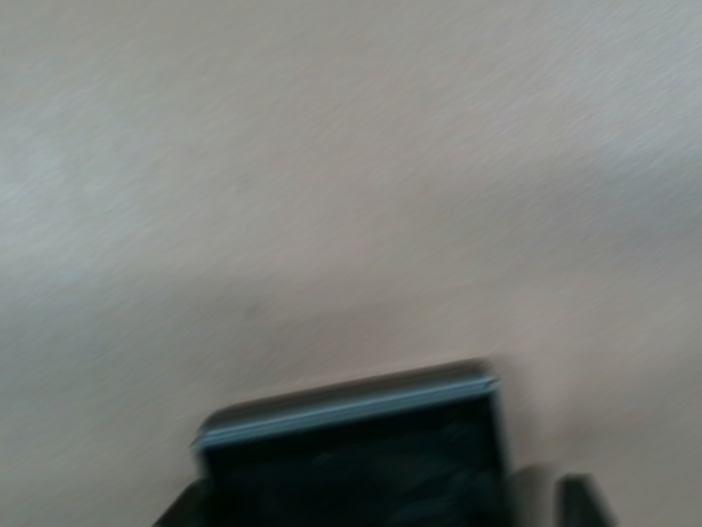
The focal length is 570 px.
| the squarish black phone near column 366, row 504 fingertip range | 3 centimeters |
